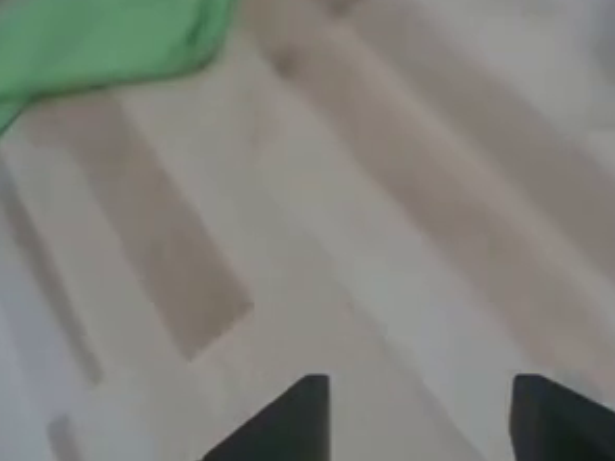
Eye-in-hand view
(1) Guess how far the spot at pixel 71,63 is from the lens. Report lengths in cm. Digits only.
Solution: 49.3
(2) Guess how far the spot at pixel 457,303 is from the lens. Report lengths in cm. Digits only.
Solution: 31.1
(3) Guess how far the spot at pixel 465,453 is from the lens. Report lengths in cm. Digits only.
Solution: 28.2
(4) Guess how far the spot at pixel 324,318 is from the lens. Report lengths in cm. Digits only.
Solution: 33.6
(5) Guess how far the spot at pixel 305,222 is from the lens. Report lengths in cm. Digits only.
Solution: 36.4
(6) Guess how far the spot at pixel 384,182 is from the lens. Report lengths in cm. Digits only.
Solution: 35.4
